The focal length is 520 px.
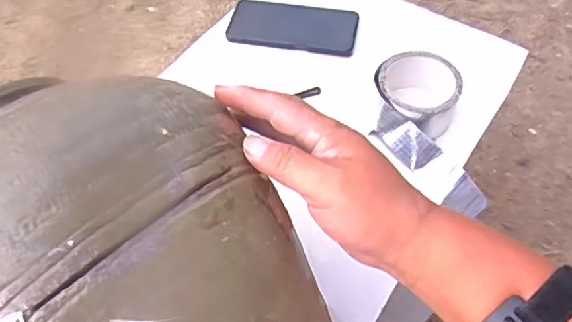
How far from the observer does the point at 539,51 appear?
3.842ft

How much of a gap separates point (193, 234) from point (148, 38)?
1.041 metres

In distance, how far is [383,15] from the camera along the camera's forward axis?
2.260ft

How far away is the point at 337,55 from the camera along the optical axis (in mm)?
655

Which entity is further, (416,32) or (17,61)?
(17,61)

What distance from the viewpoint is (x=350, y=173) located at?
30.0 cm

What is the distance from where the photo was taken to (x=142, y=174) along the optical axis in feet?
0.902

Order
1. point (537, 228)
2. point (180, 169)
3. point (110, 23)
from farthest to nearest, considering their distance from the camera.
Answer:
point (110, 23)
point (537, 228)
point (180, 169)

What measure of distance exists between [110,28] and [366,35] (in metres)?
0.803

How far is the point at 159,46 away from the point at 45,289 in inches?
40.51

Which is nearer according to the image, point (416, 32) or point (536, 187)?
point (416, 32)

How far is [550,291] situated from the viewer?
0.278 metres

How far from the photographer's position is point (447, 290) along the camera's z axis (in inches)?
11.83

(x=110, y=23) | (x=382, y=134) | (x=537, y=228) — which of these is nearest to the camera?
(x=382, y=134)

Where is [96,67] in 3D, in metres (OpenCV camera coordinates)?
(-0.411, -0.201, 1.133)

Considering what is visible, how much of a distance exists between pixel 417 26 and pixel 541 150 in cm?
48.6

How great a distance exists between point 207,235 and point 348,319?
0.235 meters

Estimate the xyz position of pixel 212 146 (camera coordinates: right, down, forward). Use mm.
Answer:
(-44, -9, 312)

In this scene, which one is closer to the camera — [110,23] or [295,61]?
[295,61]

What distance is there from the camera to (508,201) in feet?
3.089

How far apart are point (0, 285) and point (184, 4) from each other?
3.671 ft

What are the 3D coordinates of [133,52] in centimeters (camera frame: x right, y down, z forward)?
(-35.2, -25.2, 120.7)

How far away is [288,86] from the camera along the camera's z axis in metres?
0.633
